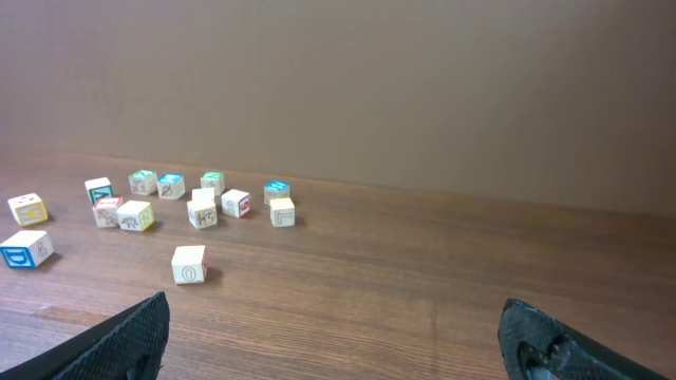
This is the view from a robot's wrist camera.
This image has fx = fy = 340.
the blue-trimmed cube at pixel (22, 250) z-depth ... 37.0 cm
nearer of the wooden table at pixel (424, 276) and the spot at (264, 97) ... the wooden table at pixel (424, 276)
depth to the spot at (127, 174) ... 61.9 cm
